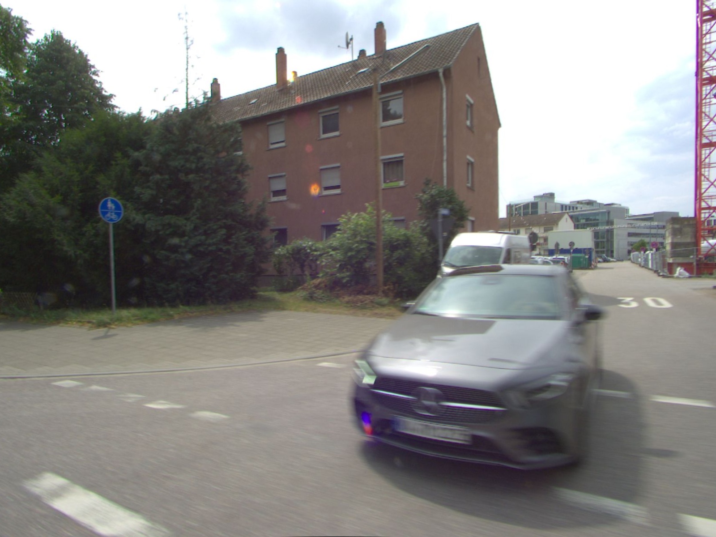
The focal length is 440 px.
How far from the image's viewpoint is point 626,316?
40.4 ft

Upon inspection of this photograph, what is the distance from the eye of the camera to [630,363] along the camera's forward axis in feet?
21.5

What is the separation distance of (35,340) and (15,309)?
4.91m

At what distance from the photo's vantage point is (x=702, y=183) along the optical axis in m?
33.6

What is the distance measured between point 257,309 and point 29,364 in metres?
7.25

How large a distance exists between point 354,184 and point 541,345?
18.7 metres

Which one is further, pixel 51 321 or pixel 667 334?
pixel 51 321

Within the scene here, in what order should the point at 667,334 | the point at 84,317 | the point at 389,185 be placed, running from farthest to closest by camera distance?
1. the point at 389,185
2. the point at 84,317
3. the point at 667,334

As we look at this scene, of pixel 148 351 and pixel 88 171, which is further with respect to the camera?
pixel 88 171

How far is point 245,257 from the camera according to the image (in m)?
14.5

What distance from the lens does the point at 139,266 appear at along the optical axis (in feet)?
45.8

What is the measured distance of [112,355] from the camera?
300 inches

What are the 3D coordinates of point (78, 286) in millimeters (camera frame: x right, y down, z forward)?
(-9398, 585, 14252)

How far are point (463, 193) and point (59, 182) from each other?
1575cm

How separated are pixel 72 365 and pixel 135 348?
1.27 m

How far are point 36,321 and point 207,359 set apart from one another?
23.9ft

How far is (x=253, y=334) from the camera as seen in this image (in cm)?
967

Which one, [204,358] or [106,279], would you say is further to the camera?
[106,279]

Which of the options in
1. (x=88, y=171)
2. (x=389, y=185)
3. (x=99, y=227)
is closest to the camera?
(x=99, y=227)

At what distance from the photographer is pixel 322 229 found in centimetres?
2260

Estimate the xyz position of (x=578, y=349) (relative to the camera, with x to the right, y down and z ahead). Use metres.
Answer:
(1.69, 0.60, 3.46)

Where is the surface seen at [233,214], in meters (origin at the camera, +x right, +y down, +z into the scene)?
(-4.19, -1.74, 14.55)

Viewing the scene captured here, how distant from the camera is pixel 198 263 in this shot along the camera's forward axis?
1419 cm
